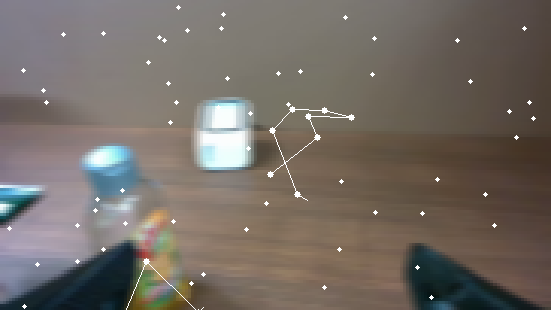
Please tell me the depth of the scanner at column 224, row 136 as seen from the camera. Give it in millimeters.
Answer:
Approx. 467 millimeters
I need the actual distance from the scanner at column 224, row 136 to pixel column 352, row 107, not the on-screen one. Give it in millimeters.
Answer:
Approx. 287 millimeters
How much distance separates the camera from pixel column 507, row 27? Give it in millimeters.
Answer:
Approx. 488 millimeters
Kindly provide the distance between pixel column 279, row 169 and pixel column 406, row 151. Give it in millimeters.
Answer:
Approx. 250 millimeters
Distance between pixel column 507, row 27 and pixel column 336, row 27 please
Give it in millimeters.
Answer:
Approx. 297 millimeters
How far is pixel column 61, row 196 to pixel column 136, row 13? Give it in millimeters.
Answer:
Approx. 369 millimeters
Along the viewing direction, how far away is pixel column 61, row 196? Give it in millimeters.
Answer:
Approx. 422 millimeters
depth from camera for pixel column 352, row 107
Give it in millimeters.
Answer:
Approx. 592 millimeters
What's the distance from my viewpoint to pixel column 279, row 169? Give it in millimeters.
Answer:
Approx. 482 millimeters
